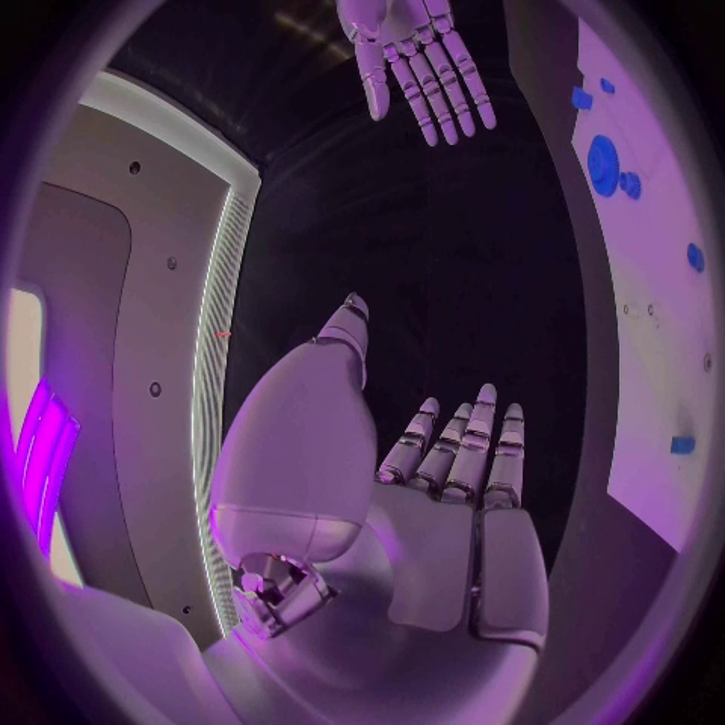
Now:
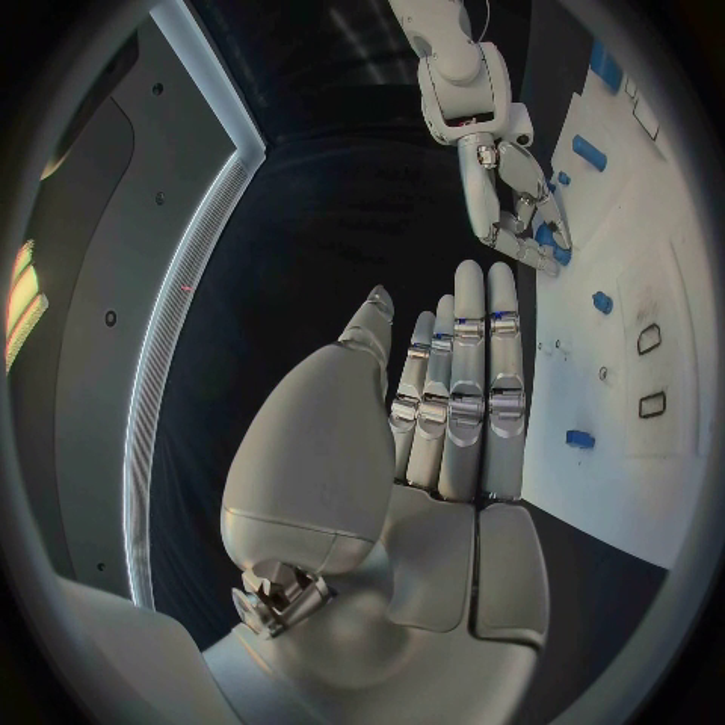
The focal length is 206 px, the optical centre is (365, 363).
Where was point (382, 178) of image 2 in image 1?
[384, 152]
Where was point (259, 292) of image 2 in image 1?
[289, 314]
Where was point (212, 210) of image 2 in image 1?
[225, 252]
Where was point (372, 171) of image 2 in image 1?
[371, 148]
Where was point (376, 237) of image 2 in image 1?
[395, 216]
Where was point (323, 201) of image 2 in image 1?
[330, 199]
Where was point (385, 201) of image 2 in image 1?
[394, 174]
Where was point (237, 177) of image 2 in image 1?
[240, 210]
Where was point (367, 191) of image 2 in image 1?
[372, 170]
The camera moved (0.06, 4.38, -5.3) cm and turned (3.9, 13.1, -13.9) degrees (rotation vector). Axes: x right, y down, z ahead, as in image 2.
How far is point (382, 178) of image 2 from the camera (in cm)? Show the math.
Same point in image 1: (384, 152)
Lens distortion: too large to triangulate
Estimated depth ~ 77.0 cm
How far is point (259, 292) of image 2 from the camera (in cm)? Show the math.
Same point in image 1: (289, 314)
Lens distortion: too large to triangulate
Estimated depth ~ 86.1 cm
